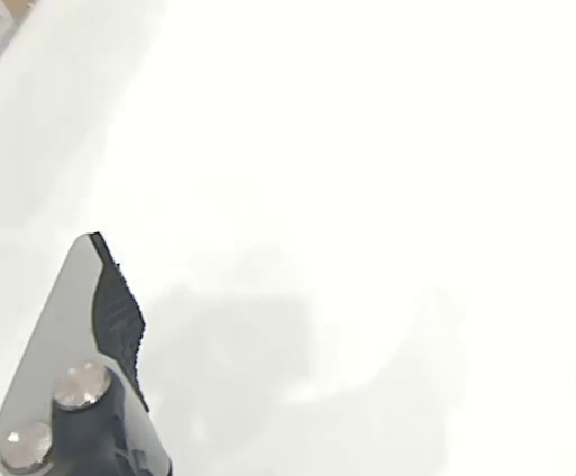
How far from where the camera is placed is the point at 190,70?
0.28m

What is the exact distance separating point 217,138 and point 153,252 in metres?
0.06

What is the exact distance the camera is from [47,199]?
10.22 inches

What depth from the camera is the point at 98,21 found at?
29.0 cm

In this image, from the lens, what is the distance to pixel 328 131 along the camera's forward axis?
264 millimetres

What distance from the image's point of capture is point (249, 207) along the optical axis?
0.833 ft

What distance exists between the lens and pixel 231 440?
0.23 metres

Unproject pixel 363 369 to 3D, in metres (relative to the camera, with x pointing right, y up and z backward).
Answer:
(0.030, -0.056, -0.230)

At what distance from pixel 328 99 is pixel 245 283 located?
0.10 meters

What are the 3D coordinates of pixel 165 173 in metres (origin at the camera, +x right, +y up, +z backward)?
(-0.056, 0.028, -0.261)

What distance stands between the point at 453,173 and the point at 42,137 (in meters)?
0.19

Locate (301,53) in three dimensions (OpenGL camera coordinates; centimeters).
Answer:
(0.4, 9.4, -28.0)

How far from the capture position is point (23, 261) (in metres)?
0.25

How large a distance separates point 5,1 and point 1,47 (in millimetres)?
23

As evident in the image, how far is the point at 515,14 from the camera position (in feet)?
0.93

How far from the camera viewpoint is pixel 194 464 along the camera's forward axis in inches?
8.79

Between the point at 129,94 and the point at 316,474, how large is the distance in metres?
0.19

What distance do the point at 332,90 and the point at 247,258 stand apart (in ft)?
0.31
